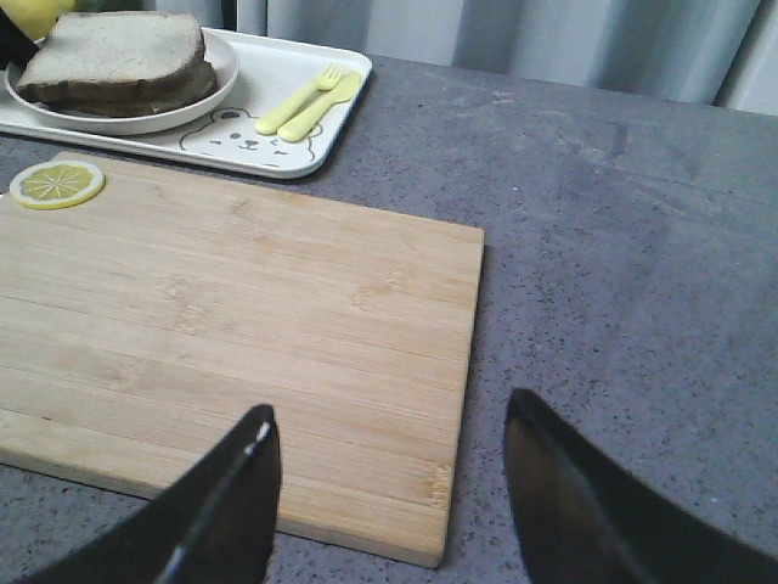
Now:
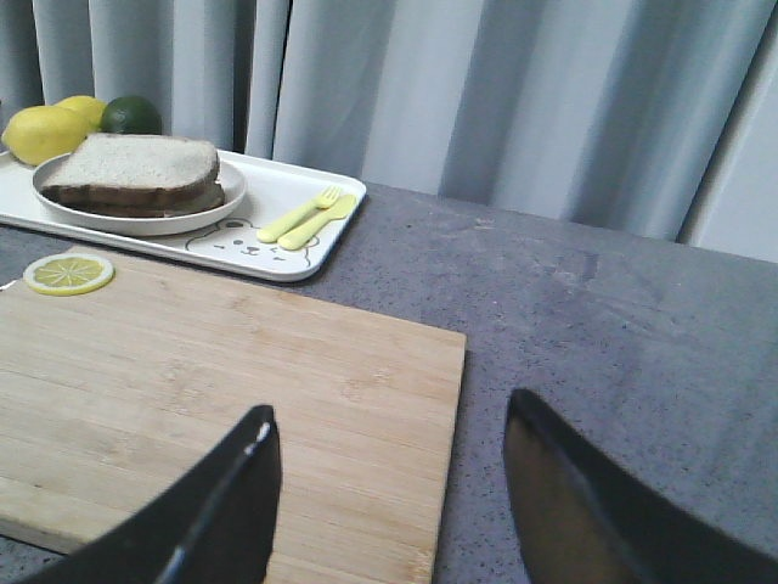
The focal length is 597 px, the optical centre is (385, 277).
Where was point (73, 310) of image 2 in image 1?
[65, 225]
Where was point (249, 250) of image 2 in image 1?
[248, 144]
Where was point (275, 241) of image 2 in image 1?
[275, 132]
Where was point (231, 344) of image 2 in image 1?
[234, 255]
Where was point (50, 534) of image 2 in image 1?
[64, 467]
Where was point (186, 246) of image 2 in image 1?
[180, 144]
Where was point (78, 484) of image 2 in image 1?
[87, 414]
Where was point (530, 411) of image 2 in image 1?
on the gripper
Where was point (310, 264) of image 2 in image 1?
[314, 157]
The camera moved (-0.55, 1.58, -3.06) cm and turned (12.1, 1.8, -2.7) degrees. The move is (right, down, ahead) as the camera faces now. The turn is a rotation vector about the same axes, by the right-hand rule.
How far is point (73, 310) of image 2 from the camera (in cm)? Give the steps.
Match in image 1: (65, 225)
Lens distortion: small
With the camera's turn undone = (65, 225) rotated by (-12.1, -1.8, 2.7) degrees = (40, 336)
Shift in x = 40 - 73 = -33 px
Pixels from centre = 40 - 385 = -345 px
Depth = (focal length * move right - pixels from centre * move ahead) / shift = (597 * (-0.55) - (-345) * (-3.06)) / (-33) = (-328.35 - 1055.7) / (-33) = -1384.05 / (-33) = 41.9 cm
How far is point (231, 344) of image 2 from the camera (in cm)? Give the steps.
Match in image 1: (234, 255)
Lens distortion: small
With the camera's turn undone = (234, 255) rotated by (-12.1, -1.8, 2.7) degrees = (210, 375)
Shift in y = 375 - 344 = 31 px
Pixels from centre = 375 - 277 = 98 px
Depth = (focal length * move down - pixels from centre * move ahead) / shift = (597 * 1.58 - 98 * (-3.06)) / 31 = (943.26 - (-299.88)) / 31 = 1243.14 / 31 = 40.1 cm
